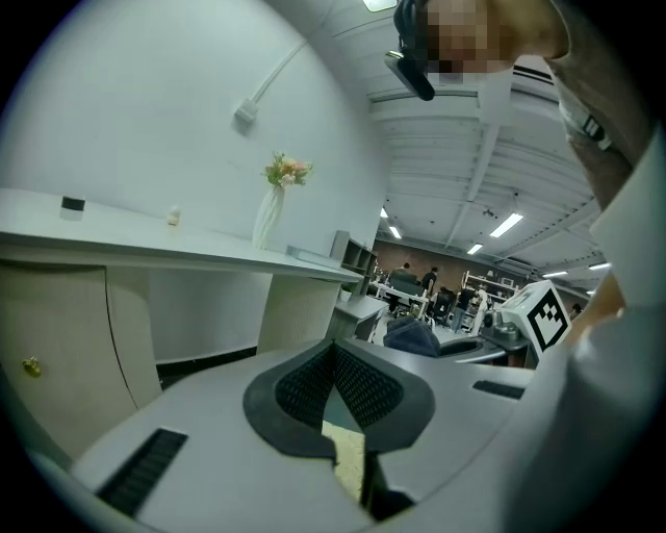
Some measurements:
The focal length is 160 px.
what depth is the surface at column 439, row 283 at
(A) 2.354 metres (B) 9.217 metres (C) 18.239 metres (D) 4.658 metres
(D) 4.658 metres

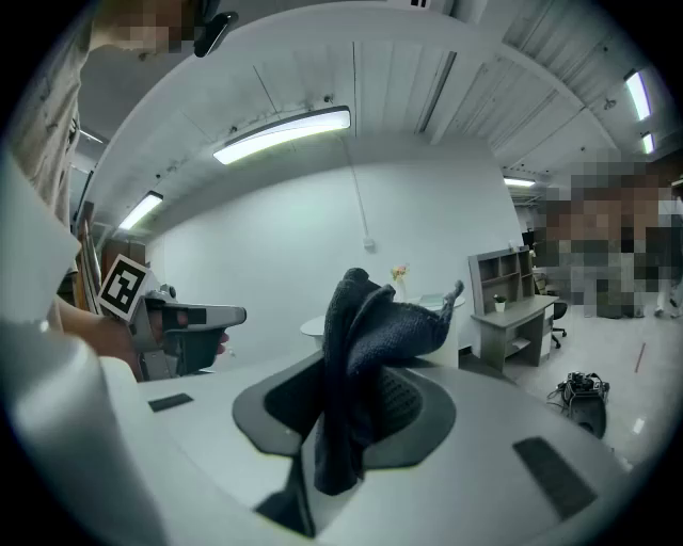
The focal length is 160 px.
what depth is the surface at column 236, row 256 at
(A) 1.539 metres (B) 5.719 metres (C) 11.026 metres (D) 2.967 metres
(A) 1.539 metres

